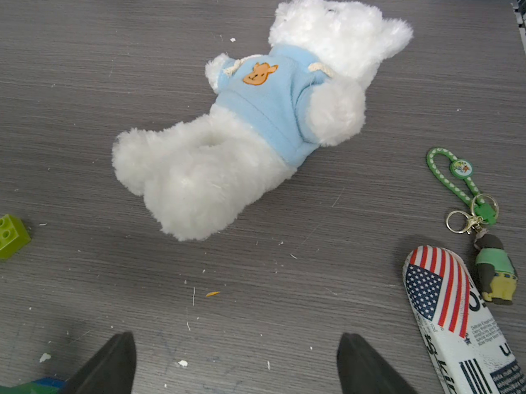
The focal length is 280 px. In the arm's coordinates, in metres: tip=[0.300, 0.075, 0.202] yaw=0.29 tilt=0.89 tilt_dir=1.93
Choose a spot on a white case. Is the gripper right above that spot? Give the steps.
White case: at (477, 367)
Where the gripper would land: (259, 330)
Offset right in the image ≈ 0.176 m
Offset up in the image ≈ -0.022 m
Image right, in the arm's axes = (cos(yaw), sin(yaw)) = (cos(0.29), sin(0.29)) = (0.958, 0.286)
Image up, in the arm's axes = (-sin(yaw), cos(yaw)) = (-0.286, 0.958)
Move = offset right × image right + offset up × image up = 0.176 × (0.958, 0.286) + (-0.022) × (-0.286, 0.958) = (0.175, 0.029) m
Target = tip + move = (0.300, 0.075) + (0.175, 0.029) = (0.475, 0.104) m
Length of the move = √(0.175² + 0.029²) = 0.177 m
Lined up (within 0.02 m)? 0.177 ≥ 0.02, so no
